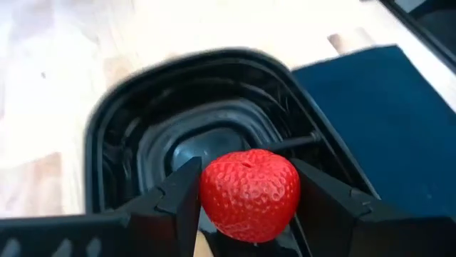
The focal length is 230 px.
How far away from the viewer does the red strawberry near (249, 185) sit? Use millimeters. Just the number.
76
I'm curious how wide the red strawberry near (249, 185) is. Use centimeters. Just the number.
3.6
